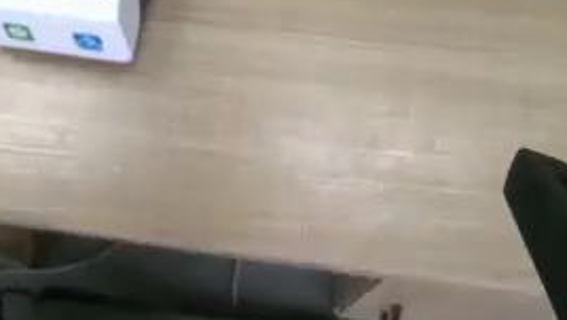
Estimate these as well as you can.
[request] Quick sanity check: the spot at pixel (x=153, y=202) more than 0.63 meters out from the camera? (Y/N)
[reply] N.
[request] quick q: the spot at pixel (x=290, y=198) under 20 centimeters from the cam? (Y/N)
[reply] N.
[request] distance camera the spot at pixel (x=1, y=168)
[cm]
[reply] 39 centimeters.
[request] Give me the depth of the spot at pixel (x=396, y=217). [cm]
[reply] 39 centimeters.
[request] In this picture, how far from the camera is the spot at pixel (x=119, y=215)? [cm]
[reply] 39 centimeters.
